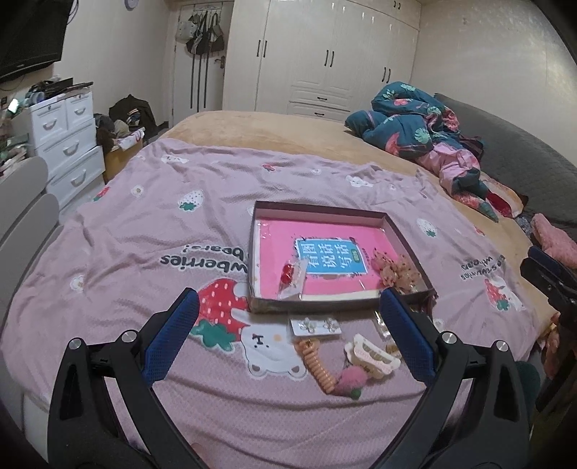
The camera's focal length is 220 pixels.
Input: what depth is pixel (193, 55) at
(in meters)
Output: 2.179 meters
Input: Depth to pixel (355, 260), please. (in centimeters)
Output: 39.6 centimeters
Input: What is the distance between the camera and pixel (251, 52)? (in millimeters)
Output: 1906 millimeters
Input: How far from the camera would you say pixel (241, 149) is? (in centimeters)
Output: 70.0 centimeters
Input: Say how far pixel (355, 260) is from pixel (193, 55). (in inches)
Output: 133.3 inches
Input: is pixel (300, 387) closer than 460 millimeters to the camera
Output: yes
